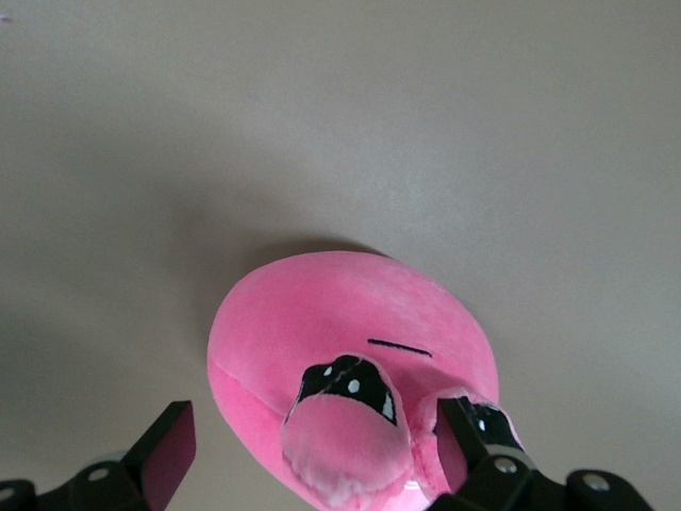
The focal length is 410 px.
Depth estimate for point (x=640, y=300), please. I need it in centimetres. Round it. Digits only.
33
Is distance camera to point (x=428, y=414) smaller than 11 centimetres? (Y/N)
N.
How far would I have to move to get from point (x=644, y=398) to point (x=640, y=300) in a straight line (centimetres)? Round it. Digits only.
9
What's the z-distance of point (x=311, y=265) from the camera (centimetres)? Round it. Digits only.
27
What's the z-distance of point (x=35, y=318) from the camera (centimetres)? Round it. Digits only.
29
